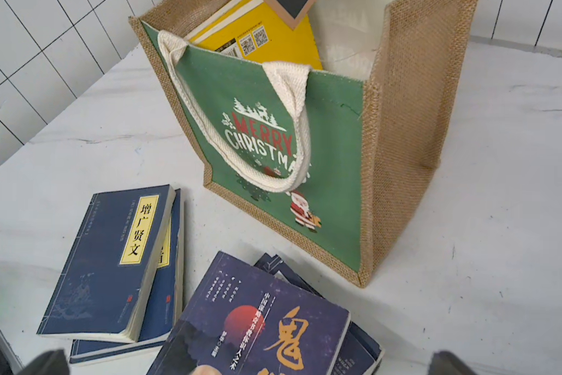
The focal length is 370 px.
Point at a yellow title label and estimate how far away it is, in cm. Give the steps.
Position in the image: (149, 201)
Endpoints: (130, 264), (150, 195)
Size in pixels = √((150 − 130)² + (264 − 195)²) = 72 px
Physical size ≈ 8.7 cm
Distance = focal length × physical size / size in pixels = 370 × 8.7 / 72 = 44.7 cm
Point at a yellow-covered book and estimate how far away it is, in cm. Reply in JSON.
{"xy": [247, 33], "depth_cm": 39.1}
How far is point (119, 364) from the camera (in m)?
0.408
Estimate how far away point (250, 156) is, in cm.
38.8
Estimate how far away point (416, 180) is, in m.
0.404
